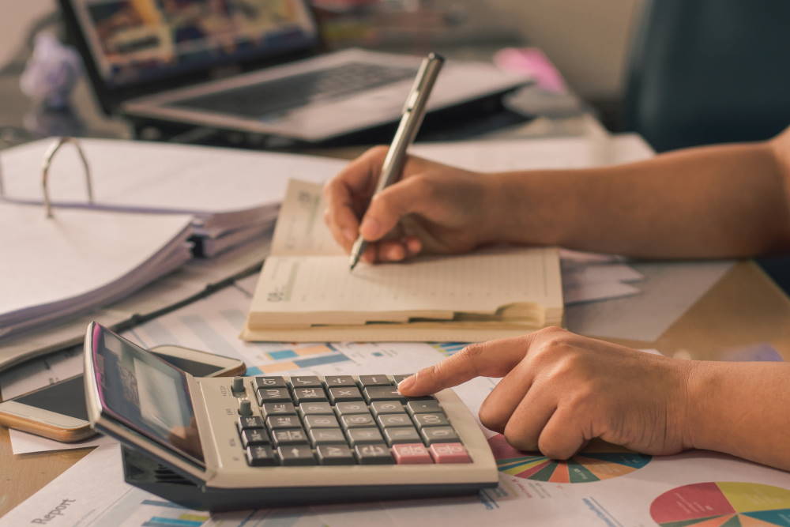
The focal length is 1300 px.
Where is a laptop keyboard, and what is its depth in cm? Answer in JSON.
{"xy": [298, 91], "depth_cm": 113.6}
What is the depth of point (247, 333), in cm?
71.5
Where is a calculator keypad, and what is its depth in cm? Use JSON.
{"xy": [345, 424], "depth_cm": 59.5}
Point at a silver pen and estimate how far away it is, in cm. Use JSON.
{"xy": [404, 135], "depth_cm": 79.3}
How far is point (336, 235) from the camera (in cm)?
78.5
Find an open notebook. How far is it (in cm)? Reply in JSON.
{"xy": [393, 289], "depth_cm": 74.2}
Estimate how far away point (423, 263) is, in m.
0.777
